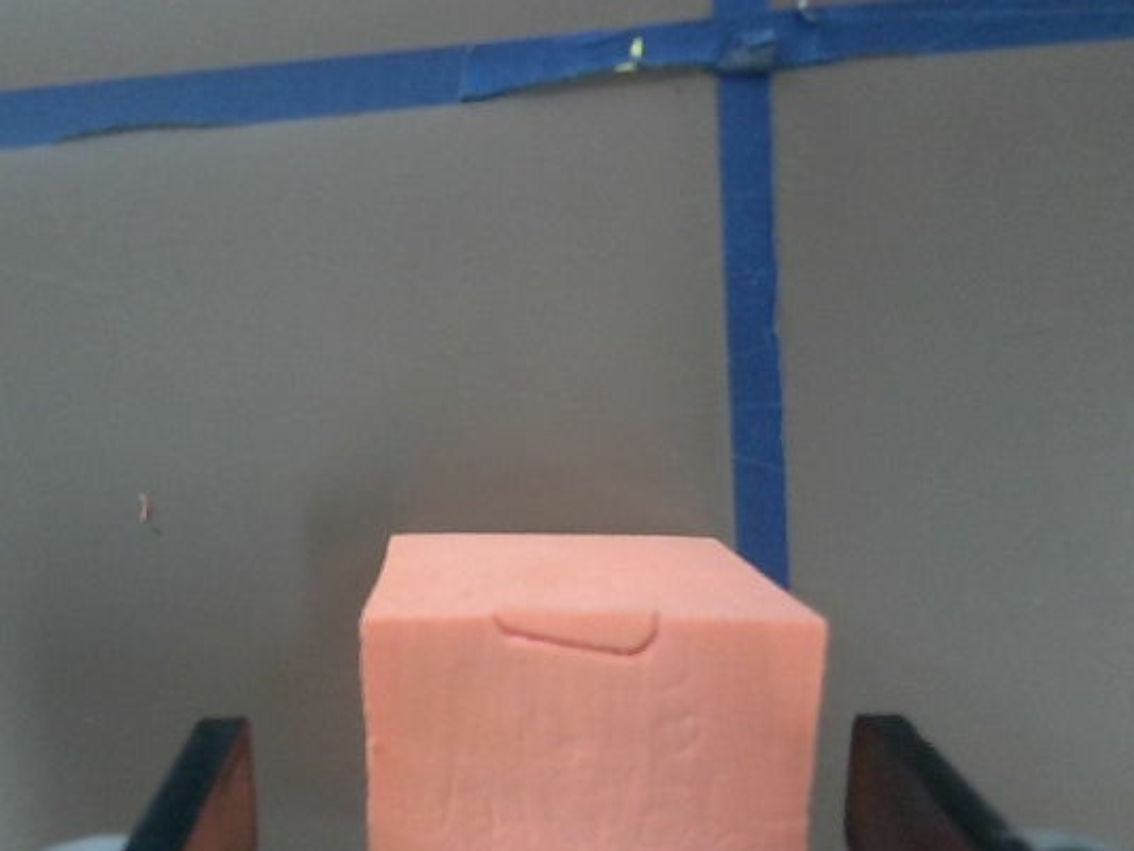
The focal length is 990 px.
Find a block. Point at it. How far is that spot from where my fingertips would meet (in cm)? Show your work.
Where the fingertips would meet: at (547, 745), depth ≈ 15.9 cm
Block: at (593, 703), depth ≈ 13.1 cm
Forward = object depth - fingertip depth = 13.1 - 15.9 = -2.8 cm
Right of the fingertips ≈ 0.4 cm
Down from the fingertips ≈ -1.2 cm
Total distance = √(forward² + right² + down²) = √((-2.8)² + 0.4² + (-1.2)²) = 3.1 cm
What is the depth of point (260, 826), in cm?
19.8
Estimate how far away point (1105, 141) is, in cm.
17.8
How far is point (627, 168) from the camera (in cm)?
17.8
